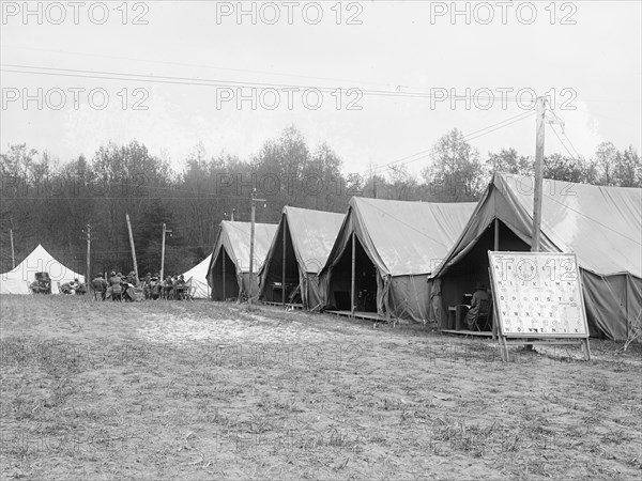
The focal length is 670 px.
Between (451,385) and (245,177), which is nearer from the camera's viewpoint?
(451,385)

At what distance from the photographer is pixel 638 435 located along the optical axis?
5.26 meters

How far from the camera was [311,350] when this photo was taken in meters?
10.7

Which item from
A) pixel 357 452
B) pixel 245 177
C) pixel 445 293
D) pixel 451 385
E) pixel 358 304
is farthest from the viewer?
pixel 245 177

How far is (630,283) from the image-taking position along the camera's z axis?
12.4 meters

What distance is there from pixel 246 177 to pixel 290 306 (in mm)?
28006

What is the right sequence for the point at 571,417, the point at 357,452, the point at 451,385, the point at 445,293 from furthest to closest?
the point at 445,293, the point at 451,385, the point at 571,417, the point at 357,452

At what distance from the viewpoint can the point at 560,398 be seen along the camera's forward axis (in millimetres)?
6688

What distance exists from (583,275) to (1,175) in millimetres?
45712

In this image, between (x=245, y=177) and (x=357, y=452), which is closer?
(x=357, y=452)

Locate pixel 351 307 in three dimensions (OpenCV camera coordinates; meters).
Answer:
(0.90, 1.97, 19.78)

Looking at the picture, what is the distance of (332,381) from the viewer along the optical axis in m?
7.56

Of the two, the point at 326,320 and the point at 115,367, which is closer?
the point at 115,367

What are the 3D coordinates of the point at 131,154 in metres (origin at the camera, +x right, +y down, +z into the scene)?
(-15.16, -6.88, 53.53)

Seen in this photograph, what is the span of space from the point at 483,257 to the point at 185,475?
1288cm

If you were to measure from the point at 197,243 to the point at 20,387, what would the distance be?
154 feet

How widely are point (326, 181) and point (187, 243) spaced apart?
14.0 m

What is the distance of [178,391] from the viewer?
6840 mm

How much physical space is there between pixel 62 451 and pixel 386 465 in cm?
223

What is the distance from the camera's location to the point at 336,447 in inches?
187

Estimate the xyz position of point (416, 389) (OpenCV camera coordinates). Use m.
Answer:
(1.01, 1.57, 7.06)

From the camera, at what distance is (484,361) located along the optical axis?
31.2 ft

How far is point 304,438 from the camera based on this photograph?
16.3 feet
